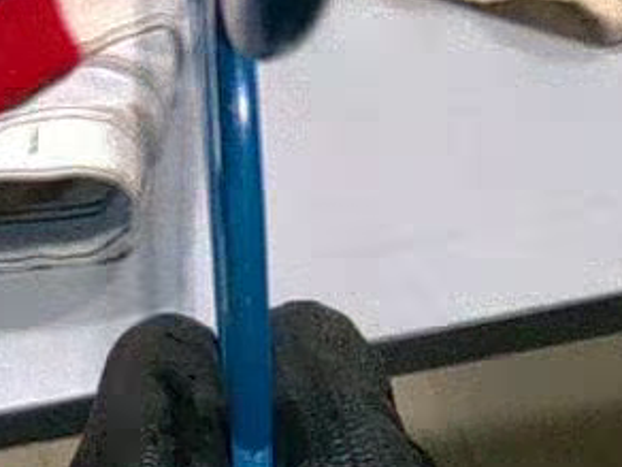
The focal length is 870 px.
Looking at the spot at (378, 33) and the spot at (601, 126), what sits nearer the lens is the spot at (601, 126).
Looking at the spot at (116, 397) and the spot at (595, 137), what sits nearer the lens is the spot at (116, 397).
Looking at the spot at (309, 320) and the spot at (105, 269), what sits nearer the lens is the spot at (309, 320).
The estimated depth of the spot at (165, 216) from the camera is 30 centimetres.
The segment joining the spot at (309, 320) and the spot at (165, 216) has a length of 22 centimetres.
As the crow flies, the spot at (595, 137) to the spot at (378, 33) is 12 centimetres.
